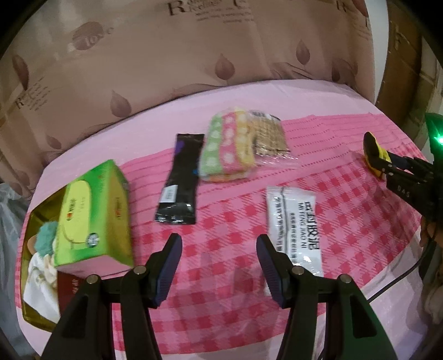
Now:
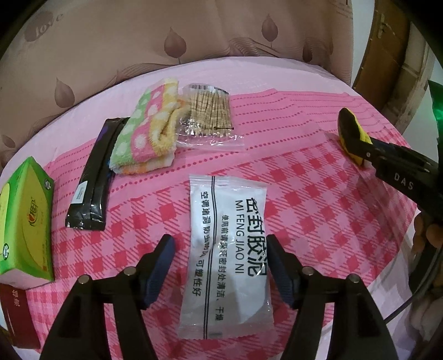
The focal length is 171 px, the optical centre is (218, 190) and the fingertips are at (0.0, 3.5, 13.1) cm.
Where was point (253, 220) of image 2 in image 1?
[310, 215]
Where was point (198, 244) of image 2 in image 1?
[275, 231]
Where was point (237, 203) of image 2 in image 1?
[299, 205]
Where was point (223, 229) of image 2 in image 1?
[292, 221]
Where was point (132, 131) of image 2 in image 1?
[218, 149]
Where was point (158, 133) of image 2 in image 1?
[244, 153]
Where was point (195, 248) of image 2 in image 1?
[272, 235]
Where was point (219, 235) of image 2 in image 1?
[290, 225]
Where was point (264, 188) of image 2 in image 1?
[314, 195]
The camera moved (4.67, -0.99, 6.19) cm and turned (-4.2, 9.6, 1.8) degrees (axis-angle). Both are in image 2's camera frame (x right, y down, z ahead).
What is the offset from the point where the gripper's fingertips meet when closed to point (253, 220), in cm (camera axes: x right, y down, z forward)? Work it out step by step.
Same point in image 1: (310, 215)
Lens distortion: too large to triangulate
Depth by eye ≈ 11.4 cm
Right of the camera = (x - centre x) · depth / focal length = (253 - 218) · 11.4 / 171 = 2.3 cm
Down from the camera = (y - centre y) · depth / focal length = (220 - 190) · 11.4 / 171 = 2.0 cm
Offset = (right, down, depth) - fingertips = (2.3, 2.0, 11.4) - (0.0, 3.5, 13.1) = (2.3, -1.5, -1.7) cm
Between the fingers? no
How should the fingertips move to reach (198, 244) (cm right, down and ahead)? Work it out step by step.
Same point in image 1: (275, 231)
Lens distortion: too large to triangulate
Depth by eye ≈ 11.3 cm
Right of the camera ≈ -1.4 cm
Down from the camera ≈ 3.7 cm
Offset = (right, down, depth) - fingertips = (-1.4, 3.7, 11.3) - (0.0, 3.5, 13.1) = (-1.4, 0.2, -1.8) cm
Between the fingers? yes
